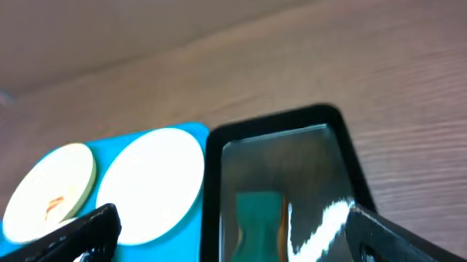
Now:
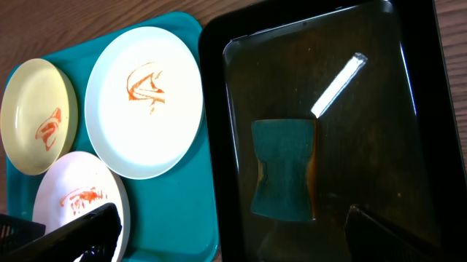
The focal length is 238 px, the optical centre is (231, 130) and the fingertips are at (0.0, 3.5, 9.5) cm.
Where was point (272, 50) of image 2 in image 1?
[256, 150]
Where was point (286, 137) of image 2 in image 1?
[262, 204]
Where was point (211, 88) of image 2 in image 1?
[210, 171]
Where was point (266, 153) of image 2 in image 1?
[246, 218]
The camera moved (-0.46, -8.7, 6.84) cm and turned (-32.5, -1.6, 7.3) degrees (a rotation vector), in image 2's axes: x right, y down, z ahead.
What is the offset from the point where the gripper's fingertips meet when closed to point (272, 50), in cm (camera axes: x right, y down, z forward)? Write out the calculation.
In image 1: (256, 150)
Lens distortion: small
Without the rotation = (256, 150) rotated by (32.5, 1.6, -7.3) degrees = (260, 1)
Shift in y = 1 - 50 = -49 px
Pixels from centre = 1 - 130 = -129 px
Depth = (focal length × move down - pixels from centre × move ahead) / shift = (238 × (-8.7) - (-129) × 6.84) / (-49) = (-2070.6 - (-882.36)) / (-49) = -1188.24 / (-49) = 24.2 cm
Right of the camera = (x - centre x) × depth / focal length = (272 - 231) × 24.2 / 238 = 4.2 cm
Down from the camera = (y - centre y) × depth / focal length = (50 - 130) × 24.2 / 238 = -8.1 cm
From the fingertips = (right, down, depth) - fingertips = (4.2, -8.1, 24.2) - (0.0, 3.5, 9.5) = (4.2, -11.6, 14.7) cm
Would the fingertips close on that exact spot? no
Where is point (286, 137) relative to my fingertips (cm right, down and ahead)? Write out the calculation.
In image 1: (262, 204)
Lens distortion: small
Without the rotation = (262, 204) rotated by (32.5, 1.6, -7.3) degrees = (269, 61)
Shift in y = 61 - 137 = -76 px
Pixels from centre = 61 - 130 = -69 px
Depth = (focal length × move down - pixels from centre × move ahead) / shift = (238 × (-8.7) - (-69) × 6.84) / (-76) = (-2070.6 - (-471.96)) / (-76) = -1598.64 / (-76) = 21.0 cm
Right of the camera = (x - centre x) × depth / focal length = (286 - 231) × 21.0 / 238 = 4.9 cm
Down from the camera = (y - centre y) × depth / focal length = (137 - 130) × 21.0 / 238 = 0.6 cm
From the fingertips = (right, down, depth) - fingertips = (4.9, 0.6, 21.0) - (0.0, 3.5, 9.5) = (4.9, -2.9, 11.5) cm
Would the fingertips close on that exact spot? no
